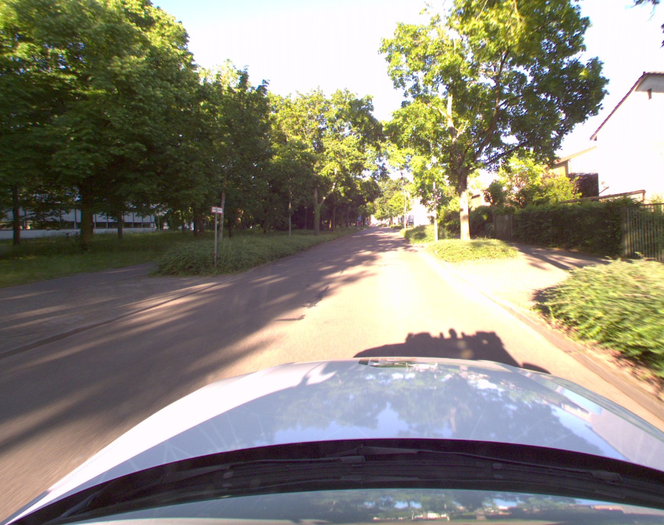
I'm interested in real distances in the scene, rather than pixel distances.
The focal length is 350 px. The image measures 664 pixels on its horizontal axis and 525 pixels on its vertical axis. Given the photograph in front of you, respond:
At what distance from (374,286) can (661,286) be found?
5.92m

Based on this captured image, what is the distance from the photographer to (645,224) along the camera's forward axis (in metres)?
9.69

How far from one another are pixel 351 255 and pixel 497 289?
10.1 meters

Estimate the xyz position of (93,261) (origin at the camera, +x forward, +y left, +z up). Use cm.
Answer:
(1585, 932, 15)

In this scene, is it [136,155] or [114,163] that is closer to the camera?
[136,155]

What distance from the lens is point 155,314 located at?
24.5 ft

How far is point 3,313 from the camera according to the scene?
796 centimetres

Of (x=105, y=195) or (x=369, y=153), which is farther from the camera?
(x=369, y=153)

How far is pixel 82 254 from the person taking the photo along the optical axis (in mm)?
17767

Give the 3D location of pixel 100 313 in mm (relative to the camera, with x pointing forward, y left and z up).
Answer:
(7734, 4349, -918)

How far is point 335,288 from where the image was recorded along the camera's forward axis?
890 cm

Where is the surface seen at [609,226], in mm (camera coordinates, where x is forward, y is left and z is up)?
(10935, -9595, 1175)

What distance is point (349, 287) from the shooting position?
29.1 ft

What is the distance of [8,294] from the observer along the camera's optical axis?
9.92 m

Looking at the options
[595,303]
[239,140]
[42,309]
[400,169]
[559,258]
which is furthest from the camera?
[400,169]

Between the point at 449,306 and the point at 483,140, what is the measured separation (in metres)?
8.71

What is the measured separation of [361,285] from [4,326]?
21.3ft

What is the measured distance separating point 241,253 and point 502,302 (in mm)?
9950

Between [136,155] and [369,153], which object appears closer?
[136,155]

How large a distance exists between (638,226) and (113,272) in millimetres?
17565

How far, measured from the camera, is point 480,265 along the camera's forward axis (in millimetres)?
11321

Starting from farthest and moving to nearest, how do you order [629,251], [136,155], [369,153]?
[369,153]
[136,155]
[629,251]

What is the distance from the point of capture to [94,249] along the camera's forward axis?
20132 millimetres
